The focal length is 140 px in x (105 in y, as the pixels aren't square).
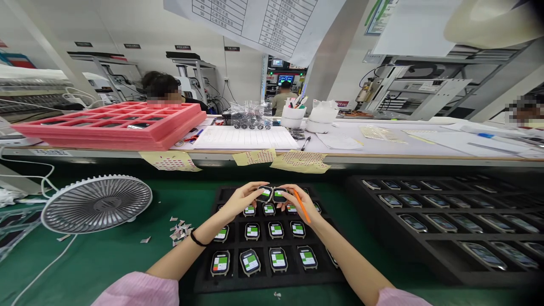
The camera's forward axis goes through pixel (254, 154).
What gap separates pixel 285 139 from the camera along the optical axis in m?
0.446

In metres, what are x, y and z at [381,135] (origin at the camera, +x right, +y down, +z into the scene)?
(0.505, -0.100, 0.539)

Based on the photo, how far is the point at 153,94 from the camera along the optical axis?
0.829 metres

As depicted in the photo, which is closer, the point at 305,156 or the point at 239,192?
the point at 239,192

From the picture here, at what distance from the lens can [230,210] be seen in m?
0.280

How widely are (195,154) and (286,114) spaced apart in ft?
1.284

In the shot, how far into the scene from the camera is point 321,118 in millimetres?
486

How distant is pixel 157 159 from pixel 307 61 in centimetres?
47.5

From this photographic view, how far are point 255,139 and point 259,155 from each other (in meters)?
0.082

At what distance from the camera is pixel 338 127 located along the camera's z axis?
23.84 inches

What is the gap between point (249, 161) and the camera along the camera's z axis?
0.407 metres

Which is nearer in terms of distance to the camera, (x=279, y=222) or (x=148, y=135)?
(x=148, y=135)

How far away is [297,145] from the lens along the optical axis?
41.3 centimetres

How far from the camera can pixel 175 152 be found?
381 mm

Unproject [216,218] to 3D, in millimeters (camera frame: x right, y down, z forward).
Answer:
(-77, 172, 273)

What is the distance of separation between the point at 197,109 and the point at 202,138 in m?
0.241

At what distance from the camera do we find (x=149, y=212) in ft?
1.443

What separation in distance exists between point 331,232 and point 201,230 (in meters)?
0.266

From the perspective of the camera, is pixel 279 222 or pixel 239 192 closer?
pixel 239 192

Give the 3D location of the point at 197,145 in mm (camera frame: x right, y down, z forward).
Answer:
(-166, -34, 390)

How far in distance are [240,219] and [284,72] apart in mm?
2951
